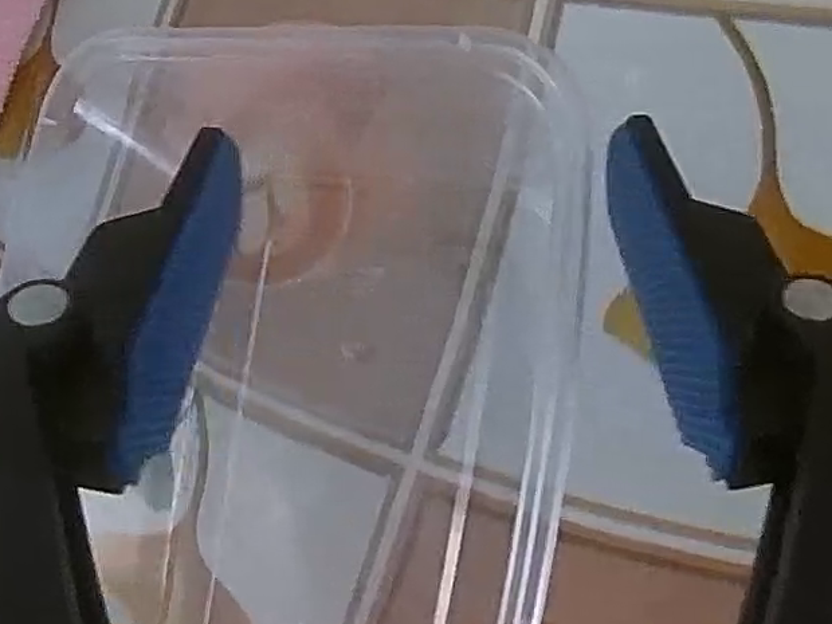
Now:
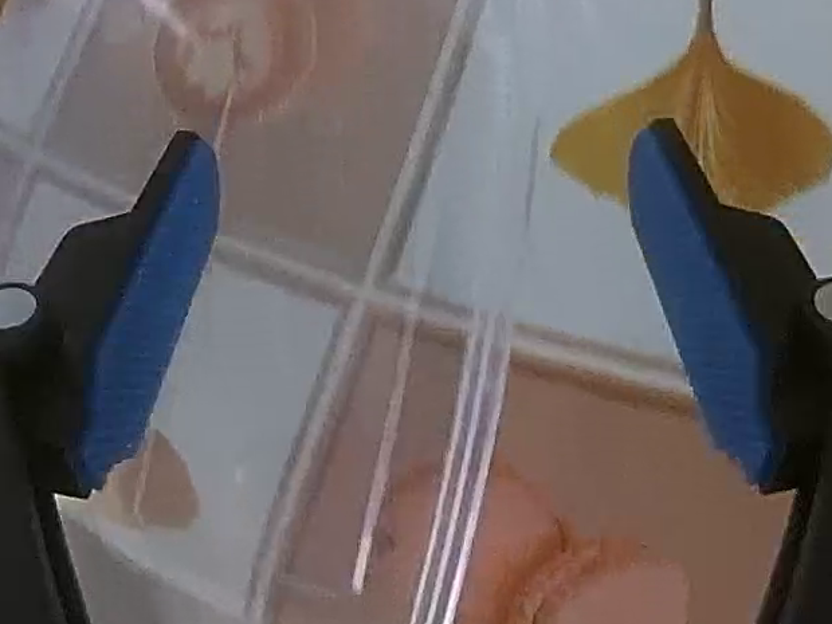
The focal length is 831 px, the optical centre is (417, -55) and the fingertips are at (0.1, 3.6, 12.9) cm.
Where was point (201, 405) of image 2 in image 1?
[259, 559]
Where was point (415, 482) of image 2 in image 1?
out of view
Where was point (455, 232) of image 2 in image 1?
[503, 404]
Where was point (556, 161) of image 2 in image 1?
[608, 330]
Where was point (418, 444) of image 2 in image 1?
[473, 608]
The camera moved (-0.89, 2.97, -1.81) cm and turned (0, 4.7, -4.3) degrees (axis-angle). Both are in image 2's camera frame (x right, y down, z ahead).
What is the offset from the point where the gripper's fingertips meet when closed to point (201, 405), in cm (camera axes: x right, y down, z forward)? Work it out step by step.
In image 1: (259, 559)
Lens distortion: too large to triangulate
Depth ≈ 15.2 cm
Right of the camera ≈ -4.6 cm
Down from the camera ≈ 9.7 cm
From the fingertips = (right, down, depth) - fingertips = (-4.6, 9.7, 15.2) - (0.1, 3.6, 12.9) = (-4.7, 6.1, 2.3) cm
If I closed now, would that point be between the fingertips? no
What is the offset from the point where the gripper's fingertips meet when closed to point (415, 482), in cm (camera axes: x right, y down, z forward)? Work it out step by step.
In image 1: out of view, so can't triangulate
Depth ≈ 13.2 cm
Right of the camera ≈ 0.0 cm
Down from the camera ≈ 10.1 cm
From the fingertips = (right, down, depth) - fingertips = (0.0, 10.1, 13.2) - (0.1, 3.6, 12.9) = (-0.1, 6.5, 0.3) cm
If I closed now, would that point be between the fingertips? no
